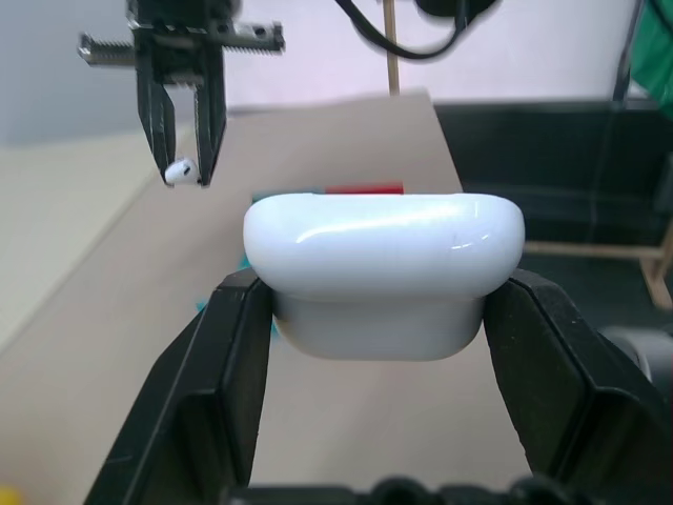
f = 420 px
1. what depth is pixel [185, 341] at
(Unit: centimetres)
around 6.8 centimetres
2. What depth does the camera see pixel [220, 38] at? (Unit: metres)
around 0.219 metres
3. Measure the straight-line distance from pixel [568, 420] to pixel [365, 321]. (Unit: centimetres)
around 4.1 centimetres
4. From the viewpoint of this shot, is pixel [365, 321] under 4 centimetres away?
no
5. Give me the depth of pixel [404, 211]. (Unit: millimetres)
around 76 millimetres
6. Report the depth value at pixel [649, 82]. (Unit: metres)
around 0.832 metres
